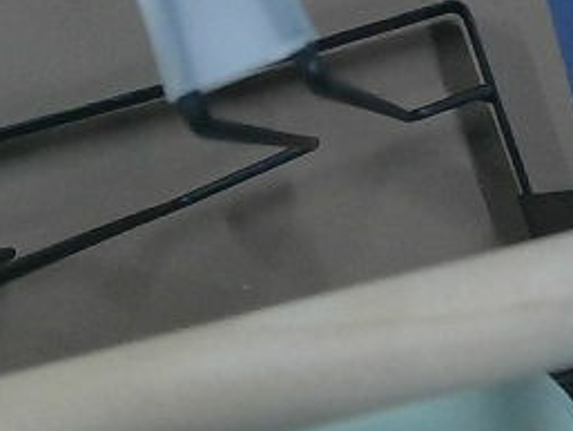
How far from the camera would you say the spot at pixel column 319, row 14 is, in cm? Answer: around 29.3cm
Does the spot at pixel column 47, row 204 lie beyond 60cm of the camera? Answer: no
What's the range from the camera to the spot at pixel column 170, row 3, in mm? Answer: around 132mm
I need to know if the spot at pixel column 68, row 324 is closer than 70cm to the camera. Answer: yes
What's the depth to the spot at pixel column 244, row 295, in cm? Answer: around 29.4cm
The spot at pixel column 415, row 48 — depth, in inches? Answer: around 11.4in
